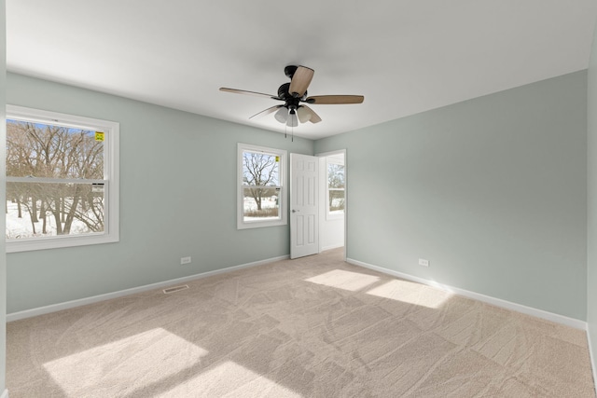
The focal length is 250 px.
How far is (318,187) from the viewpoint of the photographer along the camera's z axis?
546cm

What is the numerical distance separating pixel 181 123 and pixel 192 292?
2.37 meters

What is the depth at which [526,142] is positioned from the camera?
2.74 meters

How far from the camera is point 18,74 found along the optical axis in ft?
8.46

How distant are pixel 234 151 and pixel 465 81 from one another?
10.8 ft

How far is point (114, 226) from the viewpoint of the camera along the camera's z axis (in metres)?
3.11

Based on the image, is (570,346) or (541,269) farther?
(541,269)

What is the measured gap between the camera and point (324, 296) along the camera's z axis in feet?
10.4

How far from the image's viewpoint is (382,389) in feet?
5.50

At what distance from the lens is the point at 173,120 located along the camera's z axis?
11.8 ft

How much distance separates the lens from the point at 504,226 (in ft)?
9.57

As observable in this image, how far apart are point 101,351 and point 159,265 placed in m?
1.50

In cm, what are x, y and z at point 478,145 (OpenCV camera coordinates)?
(222, -66, 311)

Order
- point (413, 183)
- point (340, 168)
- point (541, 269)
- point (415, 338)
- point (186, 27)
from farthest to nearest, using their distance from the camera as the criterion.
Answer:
1. point (340, 168)
2. point (413, 183)
3. point (541, 269)
4. point (415, 338)
5. point (186, 27)

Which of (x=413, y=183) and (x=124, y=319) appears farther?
(x=413, y=183)

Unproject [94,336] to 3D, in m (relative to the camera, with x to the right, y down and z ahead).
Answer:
(-1.86, 1.25, 2.29)

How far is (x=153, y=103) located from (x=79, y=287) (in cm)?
243

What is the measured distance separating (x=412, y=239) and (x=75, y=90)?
187 inches

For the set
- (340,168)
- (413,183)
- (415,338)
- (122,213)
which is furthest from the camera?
(340,168)

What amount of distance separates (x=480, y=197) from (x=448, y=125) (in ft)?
3.40

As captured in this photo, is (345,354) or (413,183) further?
(413,183)

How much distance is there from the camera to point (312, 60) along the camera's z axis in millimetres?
2312

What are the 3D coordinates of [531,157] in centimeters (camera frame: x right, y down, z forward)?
(252, -44, 272)
